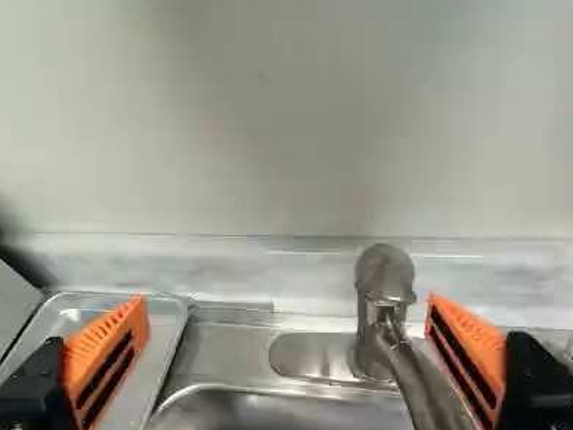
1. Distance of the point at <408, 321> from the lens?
about 443 mm
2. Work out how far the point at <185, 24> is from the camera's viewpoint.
about 276 mm
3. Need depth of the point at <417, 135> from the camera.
about 315 mm
